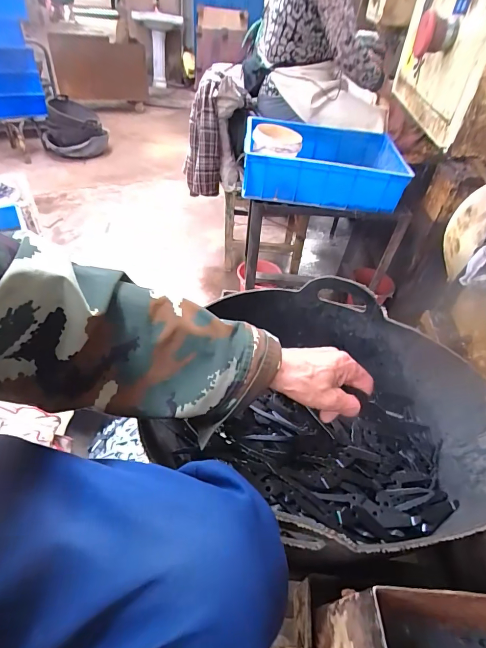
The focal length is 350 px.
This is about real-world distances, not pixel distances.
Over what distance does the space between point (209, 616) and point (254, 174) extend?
3.711ft

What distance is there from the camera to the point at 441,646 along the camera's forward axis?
0.352 metres

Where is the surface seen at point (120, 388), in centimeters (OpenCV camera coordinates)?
(-11.4, 6.1, 33.2)

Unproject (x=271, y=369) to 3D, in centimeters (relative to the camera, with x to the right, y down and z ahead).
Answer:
(2.9, 4.6, 36.3)

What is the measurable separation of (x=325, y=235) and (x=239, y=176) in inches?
38.03

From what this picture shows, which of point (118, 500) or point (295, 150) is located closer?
point (118, 500)

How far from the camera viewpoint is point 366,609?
247mm

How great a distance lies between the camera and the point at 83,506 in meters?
0.233

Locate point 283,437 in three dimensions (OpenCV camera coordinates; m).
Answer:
(0.052, 0.147, 0.461)

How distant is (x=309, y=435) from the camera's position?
0.465m

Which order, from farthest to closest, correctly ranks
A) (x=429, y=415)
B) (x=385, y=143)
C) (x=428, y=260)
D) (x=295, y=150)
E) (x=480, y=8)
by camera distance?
(x=428, y=260) > (x=385, y=143) > (x=295, y=150) > (x=429, y=415) > (x=480, y=8)

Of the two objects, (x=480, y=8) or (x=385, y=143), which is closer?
(x=480, y=8)

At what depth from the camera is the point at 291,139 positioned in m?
1.135

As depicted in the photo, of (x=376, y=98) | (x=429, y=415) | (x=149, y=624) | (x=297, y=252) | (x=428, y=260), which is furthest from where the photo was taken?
(x=297, y=252)

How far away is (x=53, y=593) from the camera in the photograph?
0.673 feet

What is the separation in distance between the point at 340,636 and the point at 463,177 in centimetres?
145.5

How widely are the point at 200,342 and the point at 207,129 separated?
1.352 m

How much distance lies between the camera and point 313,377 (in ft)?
1.242

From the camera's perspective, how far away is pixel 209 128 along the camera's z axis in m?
1.428

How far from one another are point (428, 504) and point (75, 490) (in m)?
0.387

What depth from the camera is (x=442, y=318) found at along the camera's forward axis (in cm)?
67.9

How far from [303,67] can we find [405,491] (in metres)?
1.491
